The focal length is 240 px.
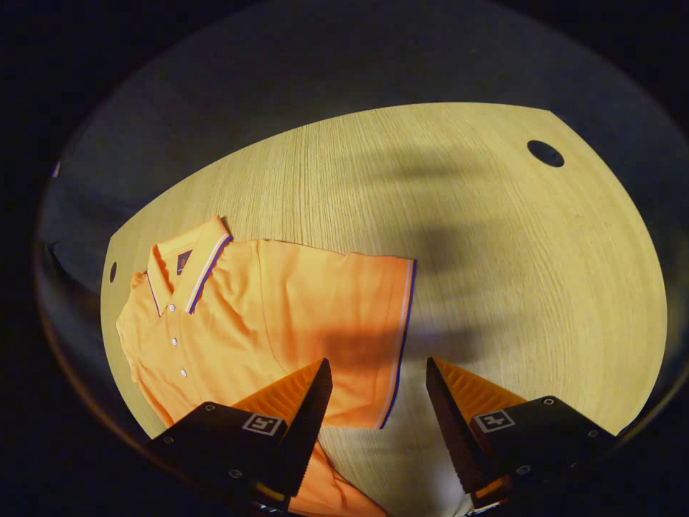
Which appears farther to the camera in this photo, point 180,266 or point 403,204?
point 180,266

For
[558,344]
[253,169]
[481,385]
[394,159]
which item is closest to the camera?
[481,385]

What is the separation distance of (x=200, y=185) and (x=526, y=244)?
43.3cm

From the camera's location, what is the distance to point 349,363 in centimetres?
15.5

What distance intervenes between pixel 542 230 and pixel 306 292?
0.22 meters

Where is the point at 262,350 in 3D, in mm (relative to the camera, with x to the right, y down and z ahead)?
(-72, 87, 173)

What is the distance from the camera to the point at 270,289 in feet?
0.63

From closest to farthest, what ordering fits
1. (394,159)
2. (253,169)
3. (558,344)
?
(558,344), (394,159), (253,169)

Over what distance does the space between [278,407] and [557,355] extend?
7.76 inches

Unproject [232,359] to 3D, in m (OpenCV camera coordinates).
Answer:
(-0.108, 0.104, 0.177)

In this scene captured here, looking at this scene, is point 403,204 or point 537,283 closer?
point 537,283

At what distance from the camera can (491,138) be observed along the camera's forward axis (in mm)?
201

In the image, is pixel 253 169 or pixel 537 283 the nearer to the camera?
pixel 537 283

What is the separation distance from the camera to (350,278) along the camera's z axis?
0.589 feet

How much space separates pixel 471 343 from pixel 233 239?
0.25 metres

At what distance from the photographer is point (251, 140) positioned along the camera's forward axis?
293 millimetres

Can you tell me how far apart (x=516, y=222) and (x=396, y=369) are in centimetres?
17.3

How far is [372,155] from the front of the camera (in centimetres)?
22.8

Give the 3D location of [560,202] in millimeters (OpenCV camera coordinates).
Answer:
(217, -68, 149)

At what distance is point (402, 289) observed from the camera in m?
0.17

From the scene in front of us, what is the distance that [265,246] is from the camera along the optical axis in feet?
0.70

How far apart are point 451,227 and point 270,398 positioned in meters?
0.19

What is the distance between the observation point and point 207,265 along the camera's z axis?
21.8cm
